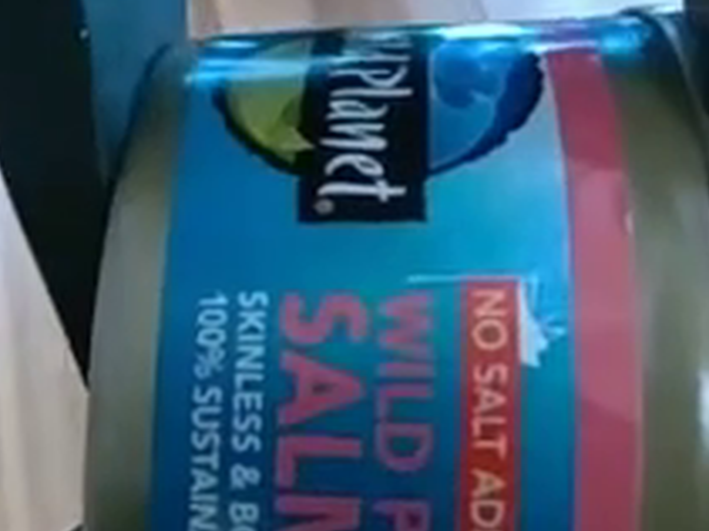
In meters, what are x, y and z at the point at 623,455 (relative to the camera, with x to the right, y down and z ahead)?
(0.017, 0.012, 0.069)

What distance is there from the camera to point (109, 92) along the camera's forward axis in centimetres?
8.0

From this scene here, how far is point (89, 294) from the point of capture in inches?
3.23

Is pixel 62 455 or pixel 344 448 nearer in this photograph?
pixel 344 448

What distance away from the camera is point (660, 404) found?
7.0cm

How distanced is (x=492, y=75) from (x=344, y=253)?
0.019 m

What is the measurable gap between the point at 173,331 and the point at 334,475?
15 mm

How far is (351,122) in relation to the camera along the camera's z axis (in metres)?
0.081

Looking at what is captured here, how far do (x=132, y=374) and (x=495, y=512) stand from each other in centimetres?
2.6

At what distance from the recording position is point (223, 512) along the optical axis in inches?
2.75

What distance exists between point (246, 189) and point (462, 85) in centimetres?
1.8

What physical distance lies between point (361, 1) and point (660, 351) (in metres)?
0.312

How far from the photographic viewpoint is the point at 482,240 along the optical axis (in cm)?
7.5

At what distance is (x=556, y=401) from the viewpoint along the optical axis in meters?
0.070

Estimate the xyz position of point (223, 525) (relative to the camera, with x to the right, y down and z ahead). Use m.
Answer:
(-0.009, 0.017, 0.070)

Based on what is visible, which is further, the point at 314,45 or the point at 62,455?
the point at 62,455

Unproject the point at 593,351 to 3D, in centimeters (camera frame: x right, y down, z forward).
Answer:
(1.5, 0.6, 7.1)

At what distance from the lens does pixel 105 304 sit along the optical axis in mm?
75

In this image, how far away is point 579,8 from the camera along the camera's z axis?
40.7cm

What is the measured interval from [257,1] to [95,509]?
297mm
